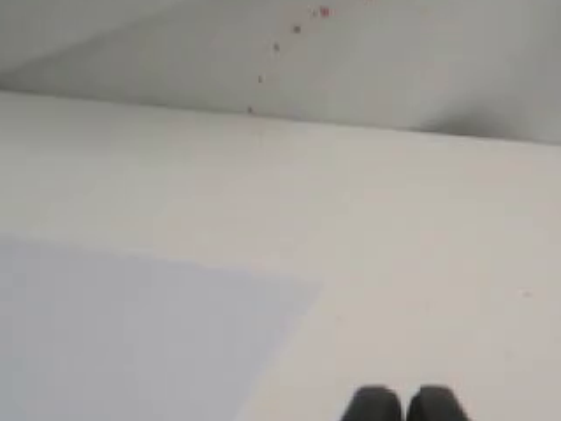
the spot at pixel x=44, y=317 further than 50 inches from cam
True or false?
false
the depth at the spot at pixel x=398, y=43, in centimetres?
I'd say 66 centimetres.
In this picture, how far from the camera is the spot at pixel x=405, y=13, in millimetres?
Its depth is about 648 millimetres.
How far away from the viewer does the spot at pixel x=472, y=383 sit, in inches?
Somewhere near 17 inches.
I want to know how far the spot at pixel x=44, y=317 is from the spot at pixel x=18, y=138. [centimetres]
Somewhere around 26 centimetres.
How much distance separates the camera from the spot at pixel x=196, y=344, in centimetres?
Somewhere near 47 centimetres.
